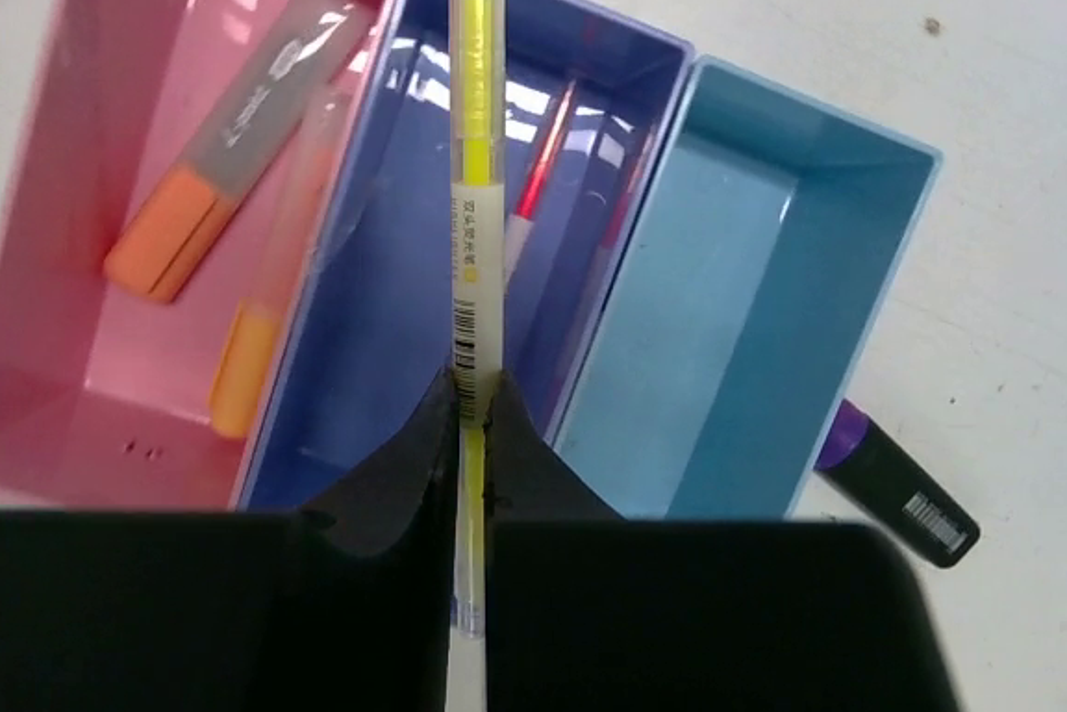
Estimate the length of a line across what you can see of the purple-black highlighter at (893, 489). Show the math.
Actual size ≈ 2.6 cm
Edge pixels: (872, 515), (916, 463)
Apparent size = sqrt((916 - 872)^2 + (515 - 463)^2) = 68 px
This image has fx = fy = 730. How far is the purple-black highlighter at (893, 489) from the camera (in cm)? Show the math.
Depth = focal length * actual size / apparent size = 730 * 2.6 / 68 = 27.9 cm
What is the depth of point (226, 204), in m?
0.230
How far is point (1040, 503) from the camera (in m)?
0.298
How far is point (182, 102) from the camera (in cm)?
23.7
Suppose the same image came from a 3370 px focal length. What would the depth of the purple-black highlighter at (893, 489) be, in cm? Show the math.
Depth = focal length * actual size / apparent size = 3370 * 2.6 / 68 = 128.9 cm
